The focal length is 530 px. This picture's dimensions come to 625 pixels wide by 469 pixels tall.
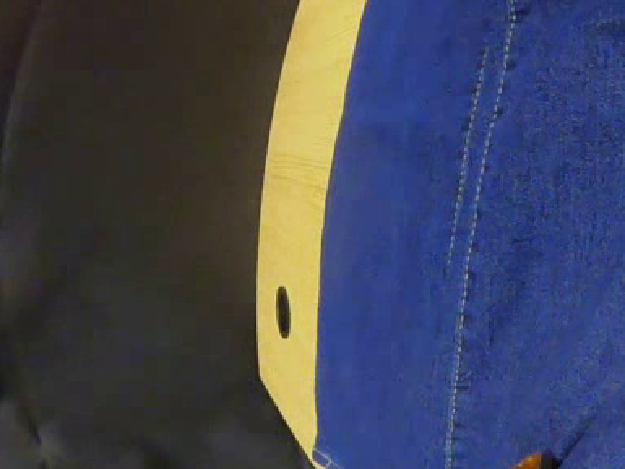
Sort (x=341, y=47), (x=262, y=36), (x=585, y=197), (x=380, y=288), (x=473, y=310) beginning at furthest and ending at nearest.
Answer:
(x=262, y=36) > (x=341, y=47) > (x=380, y=288) > (x=473, y=310) > (x=585, y=197)

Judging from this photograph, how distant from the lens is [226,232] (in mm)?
585

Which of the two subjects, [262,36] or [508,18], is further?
[262,36]

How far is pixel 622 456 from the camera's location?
0.102 meters

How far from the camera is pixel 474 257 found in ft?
0.612

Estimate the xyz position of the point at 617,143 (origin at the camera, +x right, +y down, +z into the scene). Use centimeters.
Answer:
(8.3, -3.0, 12.5)

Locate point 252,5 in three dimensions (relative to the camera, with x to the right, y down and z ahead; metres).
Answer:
(-0.091, -0.273, 0.526)

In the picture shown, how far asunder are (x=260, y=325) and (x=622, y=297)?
0.515 metres

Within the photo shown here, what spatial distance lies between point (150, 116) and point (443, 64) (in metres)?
0.374

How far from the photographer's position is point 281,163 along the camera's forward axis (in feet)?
1.716

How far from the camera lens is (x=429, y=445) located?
0.732 feet

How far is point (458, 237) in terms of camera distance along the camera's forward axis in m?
0.197

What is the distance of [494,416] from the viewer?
0.173m

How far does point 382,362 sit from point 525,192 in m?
0.152

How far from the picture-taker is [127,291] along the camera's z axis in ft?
1.758

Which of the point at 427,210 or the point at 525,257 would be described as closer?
the point at 525,257

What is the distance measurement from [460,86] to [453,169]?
4.1 cm

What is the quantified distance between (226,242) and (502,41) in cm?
45.1

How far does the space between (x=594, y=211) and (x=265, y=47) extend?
0.496m

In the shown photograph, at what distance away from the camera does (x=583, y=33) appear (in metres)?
0.135

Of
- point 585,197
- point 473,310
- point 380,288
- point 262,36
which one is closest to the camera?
point 585,197

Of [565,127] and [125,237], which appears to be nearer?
[565,127]

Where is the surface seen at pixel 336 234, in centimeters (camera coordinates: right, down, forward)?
(1.6, 0.0, 34.3)
